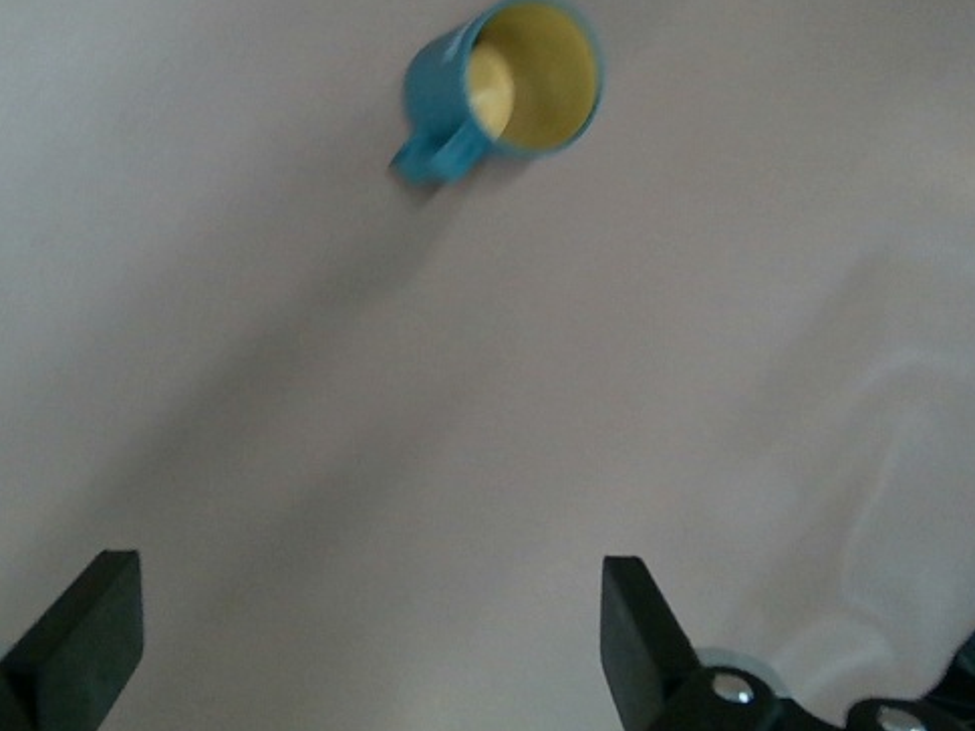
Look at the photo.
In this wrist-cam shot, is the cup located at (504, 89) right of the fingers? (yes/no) Yes
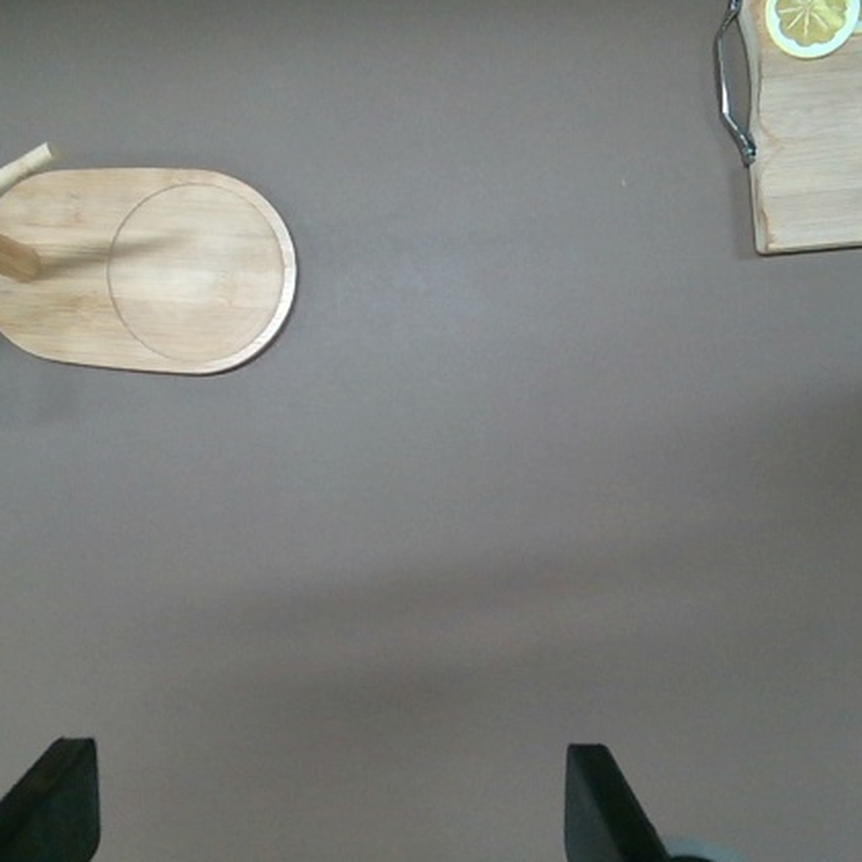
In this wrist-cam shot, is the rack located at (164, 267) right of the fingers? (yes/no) No
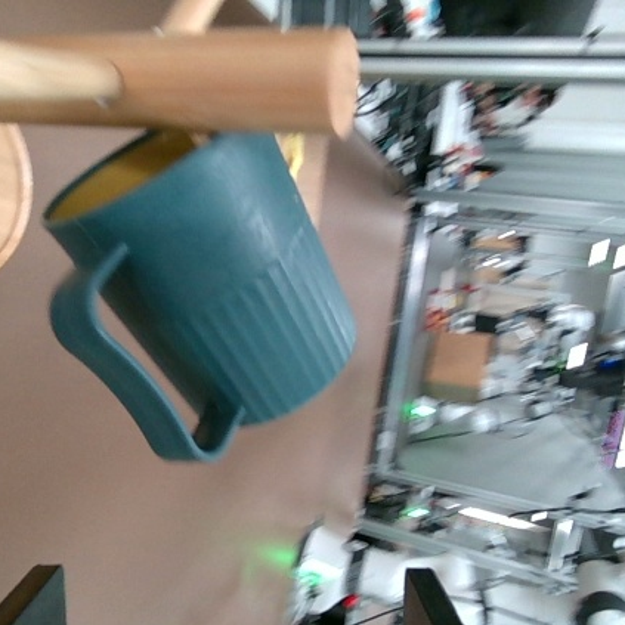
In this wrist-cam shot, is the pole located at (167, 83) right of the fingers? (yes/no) No
